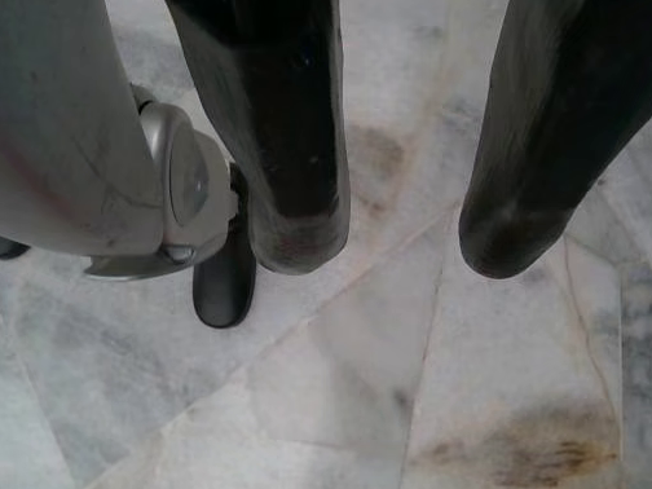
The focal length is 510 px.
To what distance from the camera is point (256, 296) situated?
0.600 metres

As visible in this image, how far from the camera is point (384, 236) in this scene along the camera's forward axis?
2.006 feet

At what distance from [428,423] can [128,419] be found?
33.8 centimetres

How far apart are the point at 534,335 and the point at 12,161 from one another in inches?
22.46

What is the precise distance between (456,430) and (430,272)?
7.32 inches

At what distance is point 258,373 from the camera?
23.04 inches

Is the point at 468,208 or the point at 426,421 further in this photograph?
the point at 426,421

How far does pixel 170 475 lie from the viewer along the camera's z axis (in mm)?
566

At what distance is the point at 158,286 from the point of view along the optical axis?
0.602 m

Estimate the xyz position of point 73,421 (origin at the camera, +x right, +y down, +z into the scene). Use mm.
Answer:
(-278, 195, 576)

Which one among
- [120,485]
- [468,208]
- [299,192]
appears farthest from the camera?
[120,485]

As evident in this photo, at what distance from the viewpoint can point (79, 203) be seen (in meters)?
0.189

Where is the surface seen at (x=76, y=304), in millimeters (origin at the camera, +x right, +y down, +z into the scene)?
(-282, 69, 597)

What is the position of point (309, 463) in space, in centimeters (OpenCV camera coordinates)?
(-1.8, 24.7, 56.8)

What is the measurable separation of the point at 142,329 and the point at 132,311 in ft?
0.079

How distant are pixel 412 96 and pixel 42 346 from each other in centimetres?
52.3

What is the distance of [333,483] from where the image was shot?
0.565 m

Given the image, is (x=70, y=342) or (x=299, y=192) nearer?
(x=299, y=192)

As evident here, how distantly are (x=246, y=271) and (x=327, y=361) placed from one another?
0.139 metres

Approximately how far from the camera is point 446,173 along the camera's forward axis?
624mm

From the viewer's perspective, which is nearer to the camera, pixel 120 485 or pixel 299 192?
pixel 299 192

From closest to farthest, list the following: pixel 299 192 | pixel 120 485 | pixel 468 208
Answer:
pixel 299 192 → pixel 468 208 → pixel 120 485

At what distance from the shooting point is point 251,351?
0.589 meters
